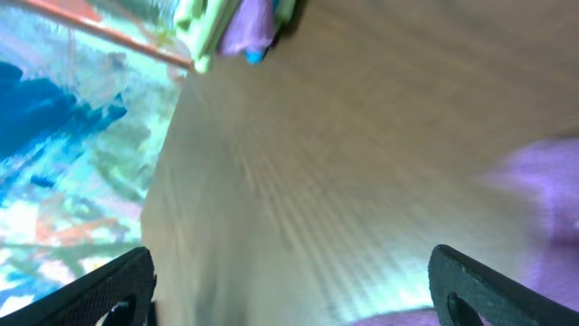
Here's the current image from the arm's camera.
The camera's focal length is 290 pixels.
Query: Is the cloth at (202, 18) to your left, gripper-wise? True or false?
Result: true
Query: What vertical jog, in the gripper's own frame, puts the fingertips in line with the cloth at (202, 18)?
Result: You'd move 8 cm up.
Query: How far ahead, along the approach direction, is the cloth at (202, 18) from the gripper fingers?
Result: Around 32 cm forward.
